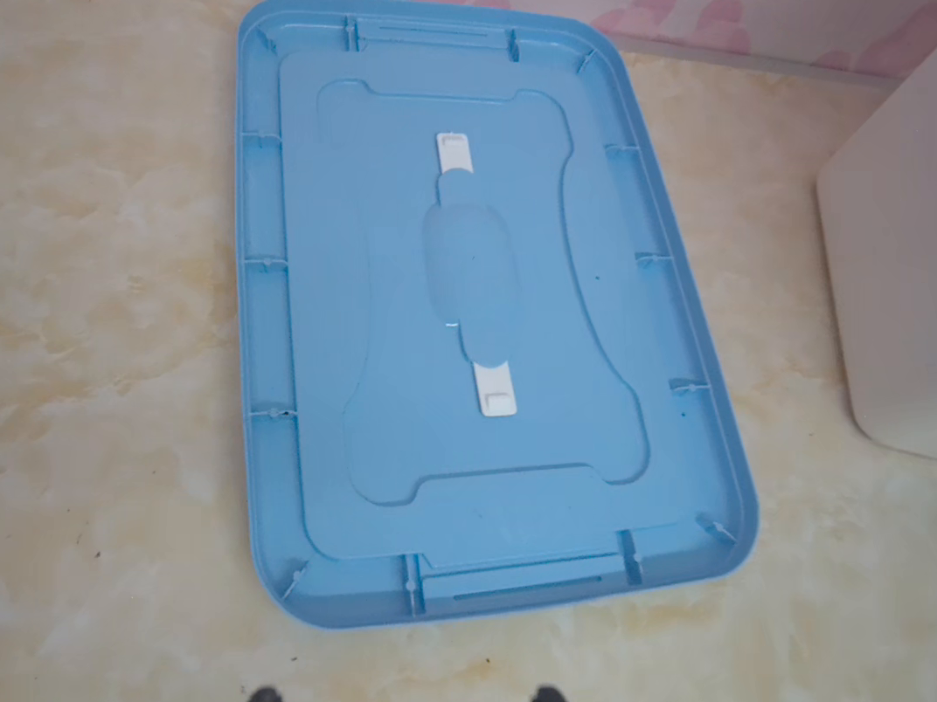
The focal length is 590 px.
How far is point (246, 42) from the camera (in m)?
0.342
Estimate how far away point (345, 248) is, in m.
0.311
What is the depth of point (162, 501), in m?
0.258
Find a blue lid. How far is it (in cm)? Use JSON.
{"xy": [497, 455], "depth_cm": 28.7}
